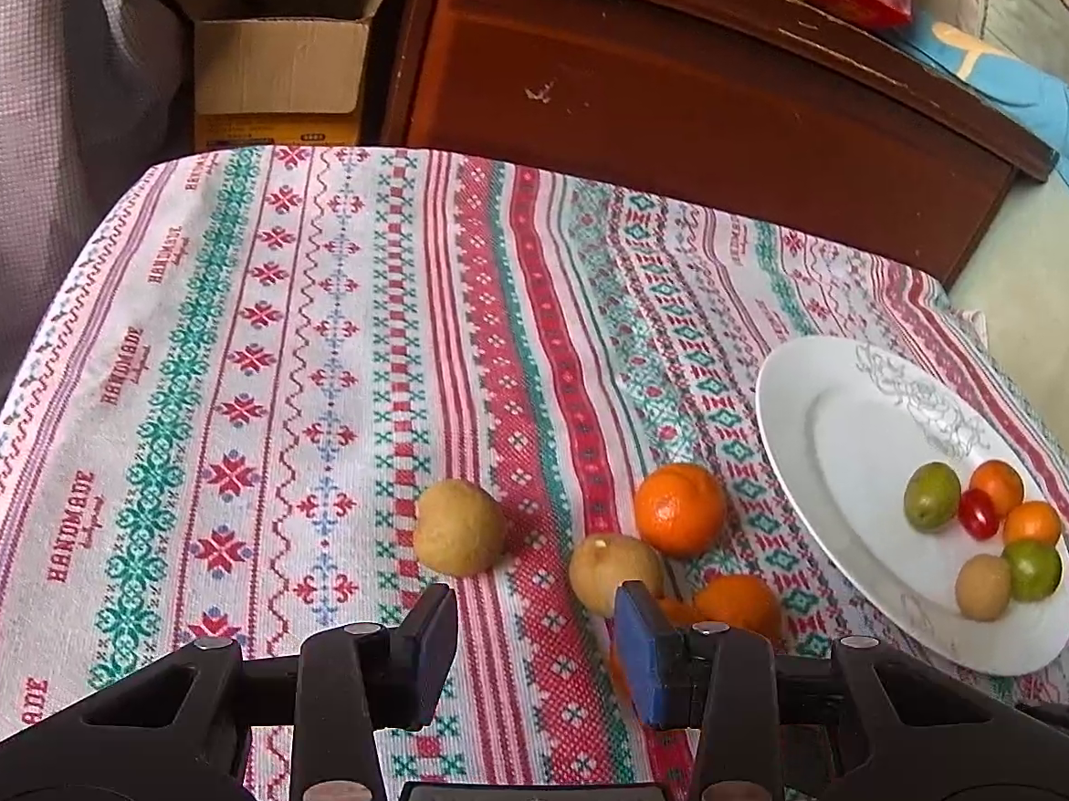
> Measure the width of the orange @ (676, 504) from the image.
3 cm or so.
> I'm wondering how far the plate @ (849, 417) is from the orange @ (676, 504).
About 15 cm, straight-line.
